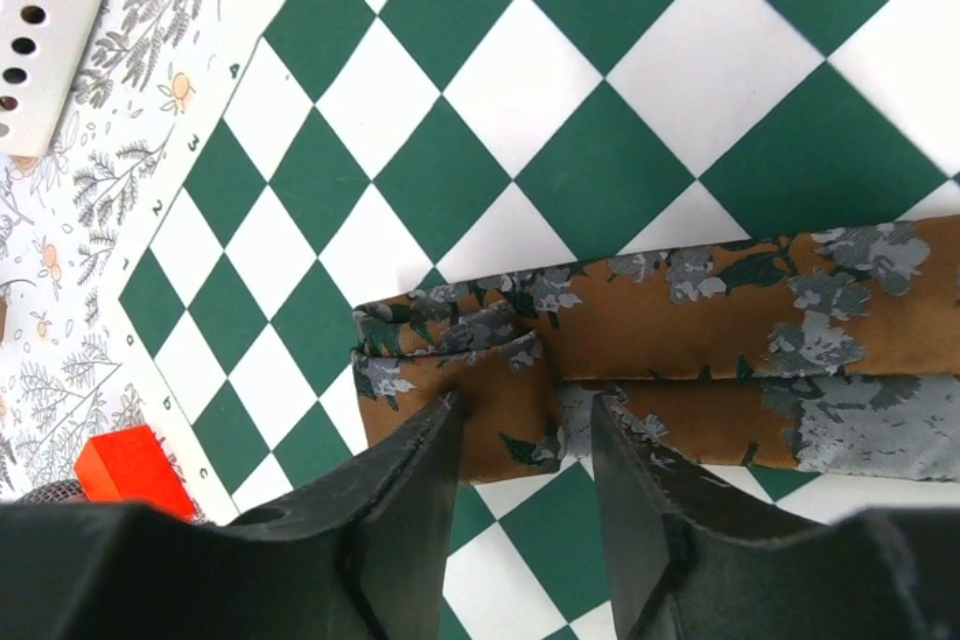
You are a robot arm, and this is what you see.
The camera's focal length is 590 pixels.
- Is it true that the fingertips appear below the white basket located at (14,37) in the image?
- yes
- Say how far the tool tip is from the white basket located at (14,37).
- 27.2 centimeters
